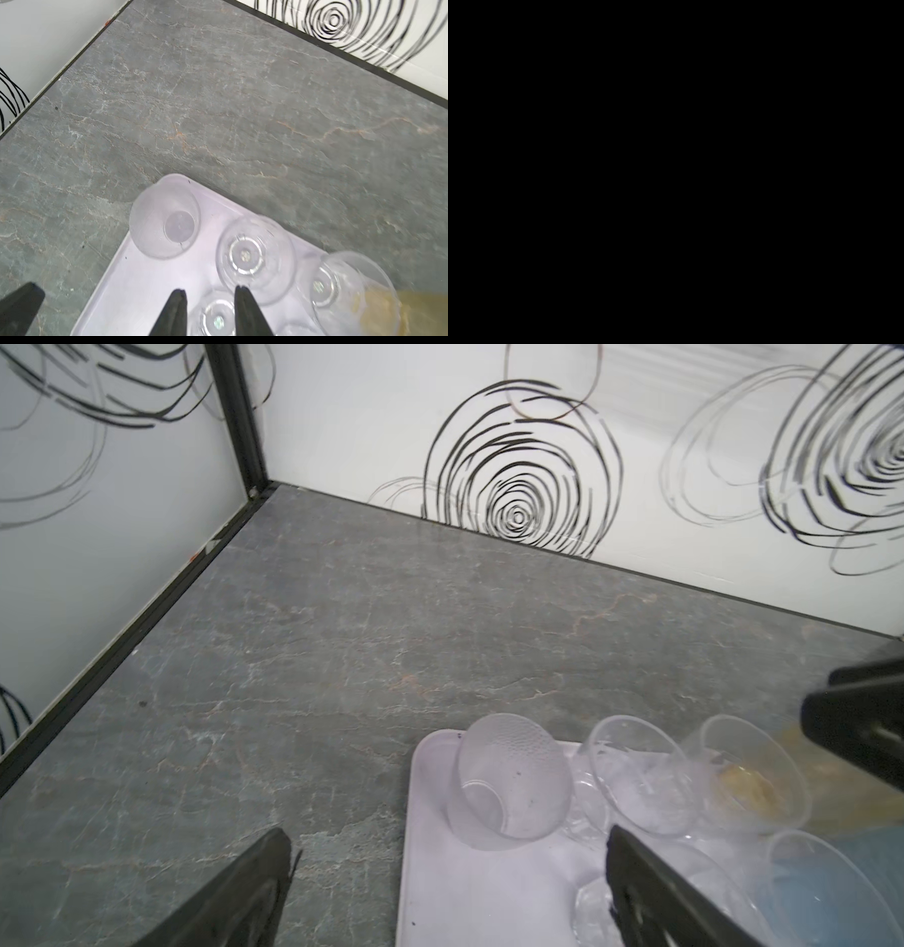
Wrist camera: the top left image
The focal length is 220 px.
**Question:** How much reach is still needed along the approach axis to get level with the tray at 107,301? Use cm.
**Answer:** 13.3

**Question:** What would it take, sideways and vertically, for the arm to point at the tray at 107,301? Use cm.
**Answer:** 13.7 to the left, 19.3 down

